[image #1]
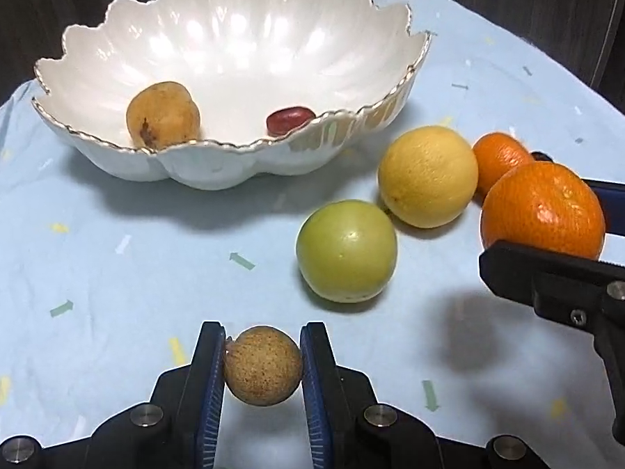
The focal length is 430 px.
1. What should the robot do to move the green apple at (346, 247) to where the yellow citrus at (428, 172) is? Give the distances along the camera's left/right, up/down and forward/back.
4.6 centimeters right, then 3.6 centimeters up, then 2.1 centimeters forward
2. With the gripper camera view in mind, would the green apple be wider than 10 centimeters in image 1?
No
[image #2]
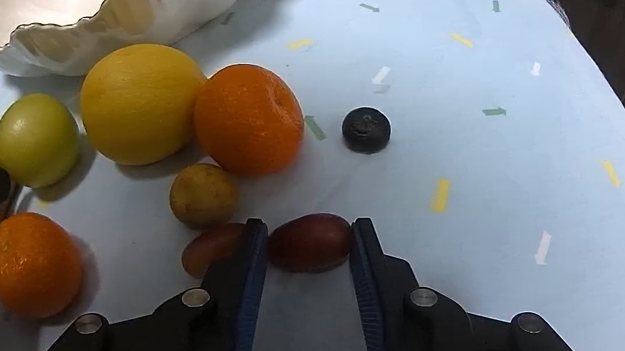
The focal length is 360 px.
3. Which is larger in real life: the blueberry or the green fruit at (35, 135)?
The green fruit
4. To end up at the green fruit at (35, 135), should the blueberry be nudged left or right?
Left
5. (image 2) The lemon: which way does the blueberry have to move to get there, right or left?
Left
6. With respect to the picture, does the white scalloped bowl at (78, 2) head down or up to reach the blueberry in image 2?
Down
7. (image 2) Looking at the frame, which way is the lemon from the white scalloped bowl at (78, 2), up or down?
Down
